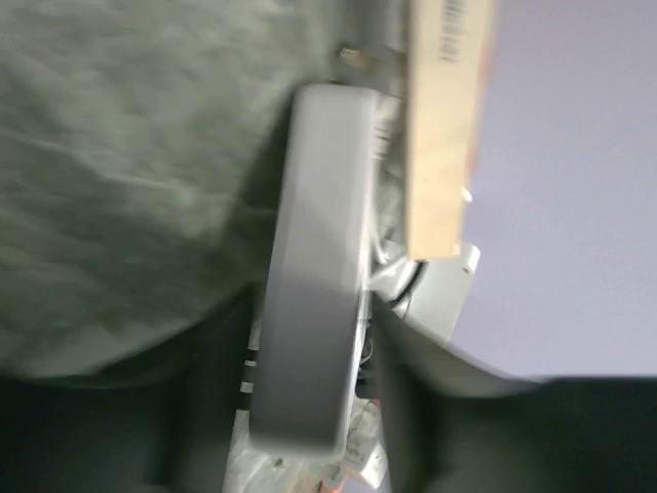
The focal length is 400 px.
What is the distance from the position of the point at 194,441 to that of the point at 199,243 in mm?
77

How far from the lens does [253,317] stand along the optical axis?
13.7cm

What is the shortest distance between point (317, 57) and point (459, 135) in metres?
0.07

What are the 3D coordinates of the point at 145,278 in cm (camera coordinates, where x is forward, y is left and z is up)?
(12.4, 5.6, -0.9)

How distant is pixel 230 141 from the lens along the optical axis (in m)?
0.13

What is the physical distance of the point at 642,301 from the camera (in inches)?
15.38

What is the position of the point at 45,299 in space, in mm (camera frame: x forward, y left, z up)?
(98, 69, -12)

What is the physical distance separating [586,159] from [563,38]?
0.09 metres

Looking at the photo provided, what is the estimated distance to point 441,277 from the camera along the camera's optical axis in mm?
381

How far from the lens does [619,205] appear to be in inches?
11.84

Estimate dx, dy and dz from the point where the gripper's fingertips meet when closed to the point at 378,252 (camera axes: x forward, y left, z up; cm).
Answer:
(18.2, -4.8, 1.5)

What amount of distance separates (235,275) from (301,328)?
0.171ft

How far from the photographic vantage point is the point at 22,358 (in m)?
0.10

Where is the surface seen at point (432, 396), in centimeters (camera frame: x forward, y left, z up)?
(5.2, -1.4, -1.9)

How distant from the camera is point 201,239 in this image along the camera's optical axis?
0.14m

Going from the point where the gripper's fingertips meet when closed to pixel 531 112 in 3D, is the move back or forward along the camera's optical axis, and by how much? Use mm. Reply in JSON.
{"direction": "forward", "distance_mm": 120}

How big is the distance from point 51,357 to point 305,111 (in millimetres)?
109

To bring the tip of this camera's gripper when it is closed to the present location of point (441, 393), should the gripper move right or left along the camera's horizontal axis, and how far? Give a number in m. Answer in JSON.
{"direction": "right", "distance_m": 0.020}

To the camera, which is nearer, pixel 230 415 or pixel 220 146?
pixel 230 415

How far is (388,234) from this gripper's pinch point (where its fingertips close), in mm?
210

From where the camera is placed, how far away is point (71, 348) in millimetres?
110

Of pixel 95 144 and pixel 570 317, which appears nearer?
pixel 95 144

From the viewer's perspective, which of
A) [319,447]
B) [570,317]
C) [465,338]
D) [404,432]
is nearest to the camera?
[404,432]

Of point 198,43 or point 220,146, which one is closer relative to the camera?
point 198,43

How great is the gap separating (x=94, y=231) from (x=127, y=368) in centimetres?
4.4

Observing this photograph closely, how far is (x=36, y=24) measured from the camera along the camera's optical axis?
0.07m

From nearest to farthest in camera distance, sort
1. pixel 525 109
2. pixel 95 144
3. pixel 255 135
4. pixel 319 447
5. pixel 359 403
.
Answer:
1. pixel 95 144
2. pixel 319 447
3. pixel 255 135
4. pixel 525 109
5. pixel 359 403
